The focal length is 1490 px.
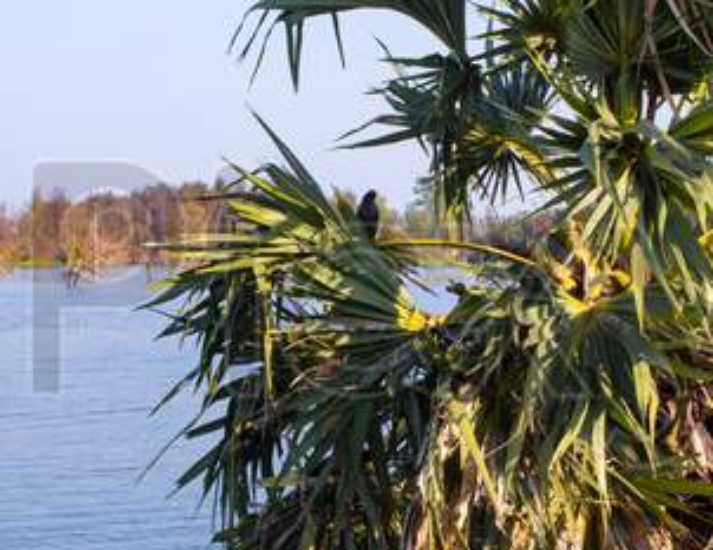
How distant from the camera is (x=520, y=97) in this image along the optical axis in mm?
7694

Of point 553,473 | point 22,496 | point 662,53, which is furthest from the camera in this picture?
point 22,496

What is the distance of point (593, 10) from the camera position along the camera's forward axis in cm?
634

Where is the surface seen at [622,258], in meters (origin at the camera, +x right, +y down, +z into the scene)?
(1.11, -0.07, 6.18)

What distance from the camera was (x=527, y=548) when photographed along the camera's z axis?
18.0 ft

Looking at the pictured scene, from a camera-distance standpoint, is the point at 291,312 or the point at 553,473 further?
the point at 291,312

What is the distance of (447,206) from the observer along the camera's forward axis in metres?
7.29

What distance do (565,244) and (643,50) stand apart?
911 millimetres

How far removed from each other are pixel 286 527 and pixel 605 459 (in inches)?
52.9

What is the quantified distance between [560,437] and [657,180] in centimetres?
106

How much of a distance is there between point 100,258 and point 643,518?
73.5 meters

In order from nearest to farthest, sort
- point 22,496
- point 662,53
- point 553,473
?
point 553,473, point 662,53, point 22,496

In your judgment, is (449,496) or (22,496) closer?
(449,496)

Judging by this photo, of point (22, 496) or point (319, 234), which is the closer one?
point (319, 234)

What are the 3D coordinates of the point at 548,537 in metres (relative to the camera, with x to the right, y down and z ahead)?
(0.72, 0.99, 5.55)

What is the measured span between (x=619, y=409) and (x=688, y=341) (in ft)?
1.59

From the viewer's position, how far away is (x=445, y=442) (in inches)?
218

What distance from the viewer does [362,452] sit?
6.02 m

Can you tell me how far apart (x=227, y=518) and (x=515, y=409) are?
1481 millimetres

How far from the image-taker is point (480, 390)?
18.9 ft

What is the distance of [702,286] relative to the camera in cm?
558

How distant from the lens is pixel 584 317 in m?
5.77

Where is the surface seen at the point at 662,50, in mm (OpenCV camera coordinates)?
(1333, -976, 6460)
